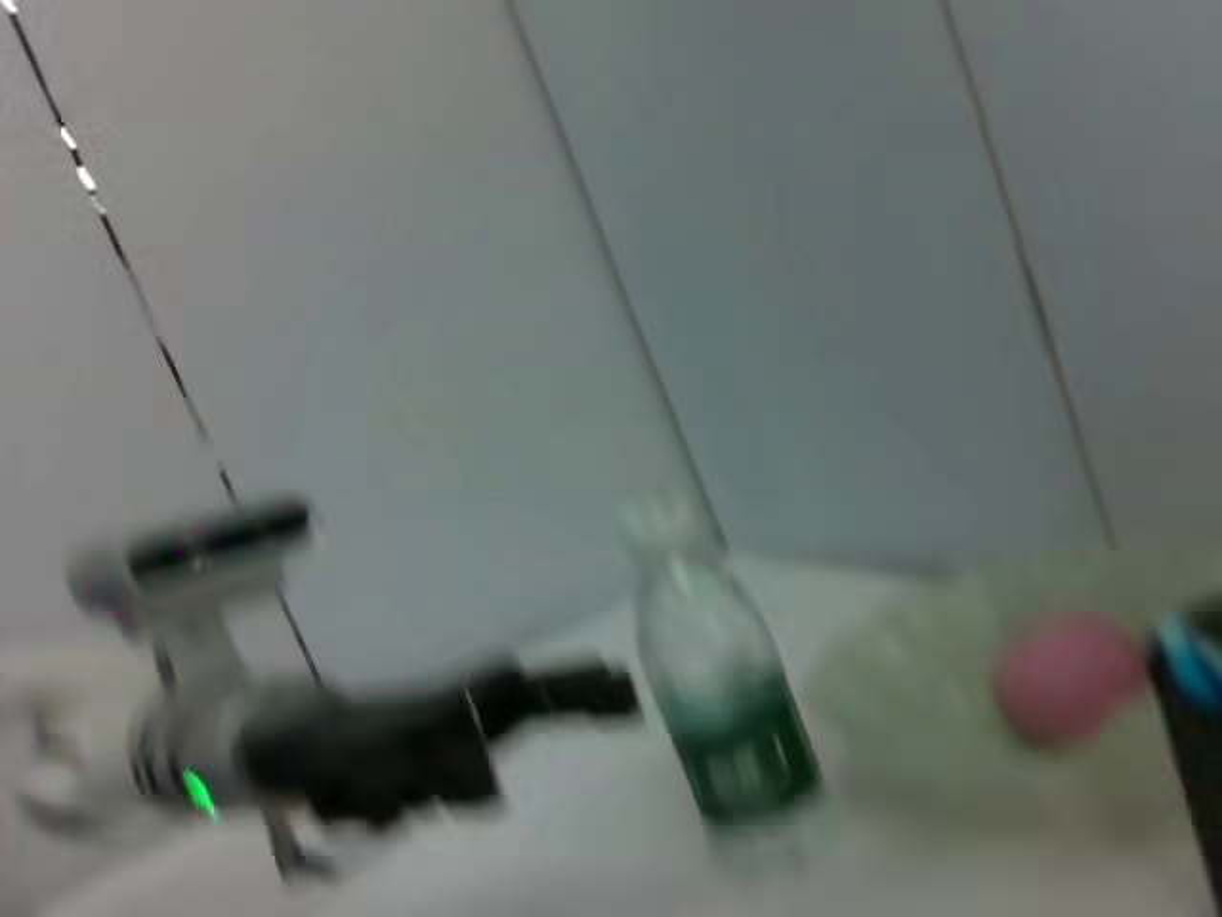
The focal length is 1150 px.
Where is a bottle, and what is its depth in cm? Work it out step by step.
Location: (711, 658)
Opposite edges: (658, 703), (780, 658)
Size in pixels = sqrt((780 - 658)^2 + (703 - 658)^2) = 130 px
Real size ≈ 5.8 cm
Distance from the camera = focal length * real size / size in pixels = 1150 * 5.8 / 130 = 51.3 cm
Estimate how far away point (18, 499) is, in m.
0.804
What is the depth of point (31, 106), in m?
0.825
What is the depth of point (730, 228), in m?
0.826
